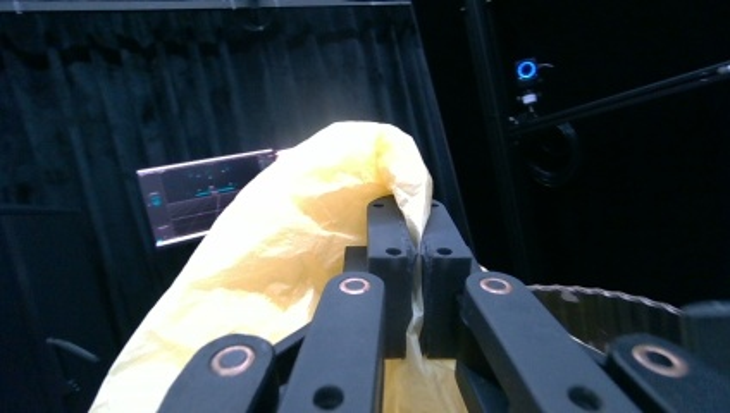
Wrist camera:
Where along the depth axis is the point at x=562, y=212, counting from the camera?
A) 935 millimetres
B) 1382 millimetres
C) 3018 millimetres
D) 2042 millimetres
B) 1382 millimetres
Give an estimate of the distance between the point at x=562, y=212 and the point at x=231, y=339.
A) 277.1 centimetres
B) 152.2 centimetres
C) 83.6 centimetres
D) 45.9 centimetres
B) 152.2 centimetres
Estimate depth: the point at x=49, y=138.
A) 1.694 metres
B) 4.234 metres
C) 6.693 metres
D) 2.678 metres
A) 1.694 metres
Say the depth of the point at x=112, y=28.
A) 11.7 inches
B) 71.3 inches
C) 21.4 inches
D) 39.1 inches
B) 71.3 inches
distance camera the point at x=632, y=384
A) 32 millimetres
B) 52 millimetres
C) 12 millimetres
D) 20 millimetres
B) 52 millimetres
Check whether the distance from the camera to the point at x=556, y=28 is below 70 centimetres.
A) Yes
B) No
B) No
